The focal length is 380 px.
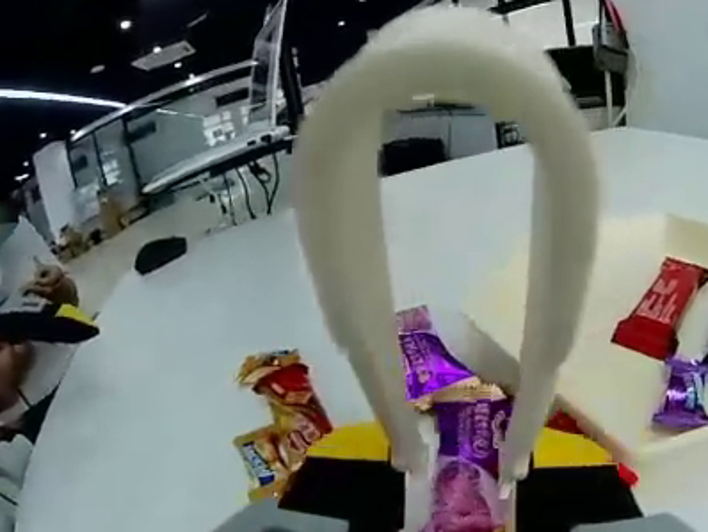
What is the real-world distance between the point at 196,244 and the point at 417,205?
36.5cm

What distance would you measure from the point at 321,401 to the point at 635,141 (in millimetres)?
795

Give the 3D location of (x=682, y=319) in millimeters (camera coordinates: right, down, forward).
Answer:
(172, 31, 142)

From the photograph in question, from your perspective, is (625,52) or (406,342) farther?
(625,52)

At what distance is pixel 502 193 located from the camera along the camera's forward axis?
445 mm

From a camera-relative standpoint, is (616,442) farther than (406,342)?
No

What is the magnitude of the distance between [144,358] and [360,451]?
0.933 ft

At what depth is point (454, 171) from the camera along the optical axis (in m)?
0.60

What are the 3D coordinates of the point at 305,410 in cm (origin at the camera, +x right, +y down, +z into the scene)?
(-2.7, 7.0, 17.6)

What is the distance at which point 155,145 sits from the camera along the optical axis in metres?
5.18

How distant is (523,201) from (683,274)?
0.25 meters

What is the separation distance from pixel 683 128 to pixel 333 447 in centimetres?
279.4

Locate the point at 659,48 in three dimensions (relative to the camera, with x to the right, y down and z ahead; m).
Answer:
(1.889, -1.481, 1.534)

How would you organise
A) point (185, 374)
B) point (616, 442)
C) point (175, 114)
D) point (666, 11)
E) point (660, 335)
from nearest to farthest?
point (616, 442)
point (660, 335)
point (185, 374)
point (666, 11)
point (175, 114)

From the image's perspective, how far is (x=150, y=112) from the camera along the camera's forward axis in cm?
497.8

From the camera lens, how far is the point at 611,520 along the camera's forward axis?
1.98 inches

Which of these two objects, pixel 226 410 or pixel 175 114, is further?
pixel 175 114

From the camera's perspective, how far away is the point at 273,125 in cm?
58.1

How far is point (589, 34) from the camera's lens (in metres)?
2.65

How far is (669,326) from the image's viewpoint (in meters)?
0.13

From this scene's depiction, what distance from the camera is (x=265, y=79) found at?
631 mm

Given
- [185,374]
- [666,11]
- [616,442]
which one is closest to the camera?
[616,442]

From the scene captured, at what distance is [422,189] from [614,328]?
40.3 cm
